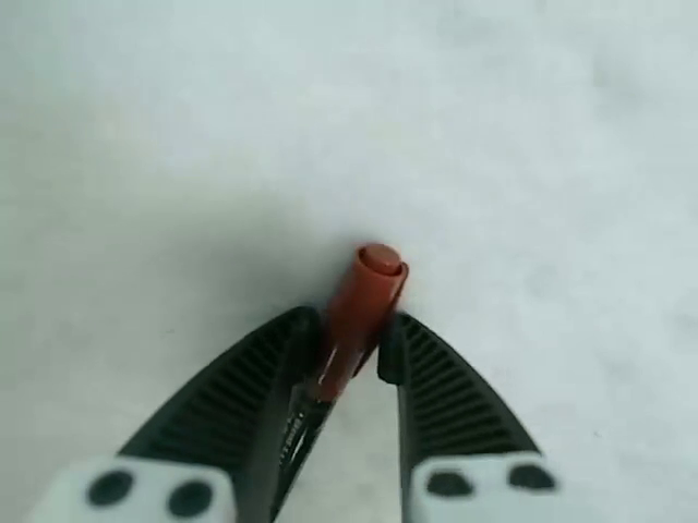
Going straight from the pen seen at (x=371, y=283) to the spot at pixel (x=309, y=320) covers 2.0 cm.
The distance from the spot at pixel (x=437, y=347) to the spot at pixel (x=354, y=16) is 7.4 cm.
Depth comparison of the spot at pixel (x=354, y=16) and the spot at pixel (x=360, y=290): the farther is the spot at pixel (x=360, y=290).
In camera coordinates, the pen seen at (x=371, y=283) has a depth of 12.4 cm.
